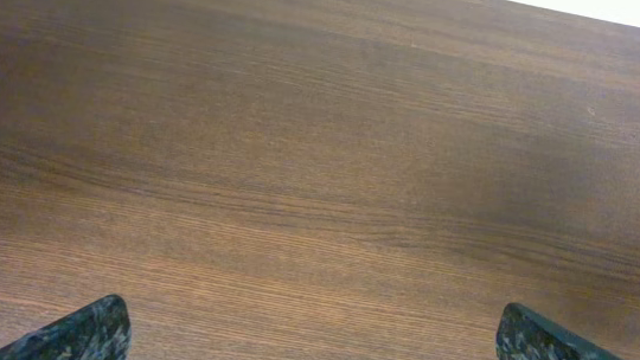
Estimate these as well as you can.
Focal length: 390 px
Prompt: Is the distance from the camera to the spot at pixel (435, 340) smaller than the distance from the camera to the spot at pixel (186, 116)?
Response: Yes.

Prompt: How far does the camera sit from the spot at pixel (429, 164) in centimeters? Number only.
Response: 41.2

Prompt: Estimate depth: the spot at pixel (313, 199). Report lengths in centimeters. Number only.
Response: 37.4

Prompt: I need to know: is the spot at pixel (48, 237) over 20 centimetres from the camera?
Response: Yes.

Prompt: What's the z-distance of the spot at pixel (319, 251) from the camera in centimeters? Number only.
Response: 34.9

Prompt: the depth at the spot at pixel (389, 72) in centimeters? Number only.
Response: 47.3

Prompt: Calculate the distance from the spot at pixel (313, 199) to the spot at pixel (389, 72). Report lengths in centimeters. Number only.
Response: 20.2

